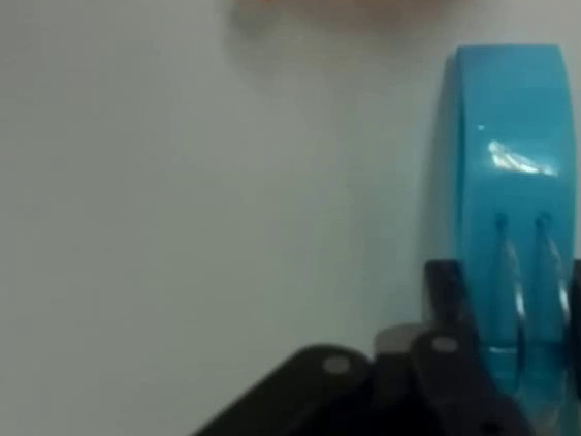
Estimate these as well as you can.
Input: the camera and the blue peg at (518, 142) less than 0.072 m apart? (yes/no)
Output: No
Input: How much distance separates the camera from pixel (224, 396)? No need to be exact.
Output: Approx. 0.22 m
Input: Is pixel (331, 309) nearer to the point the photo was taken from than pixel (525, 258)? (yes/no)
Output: No
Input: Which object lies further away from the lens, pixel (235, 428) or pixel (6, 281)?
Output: Pixel (6, 281)
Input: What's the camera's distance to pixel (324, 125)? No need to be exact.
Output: Approx. 0.18 m
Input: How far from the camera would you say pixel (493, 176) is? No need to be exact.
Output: Approx. 0.15 m
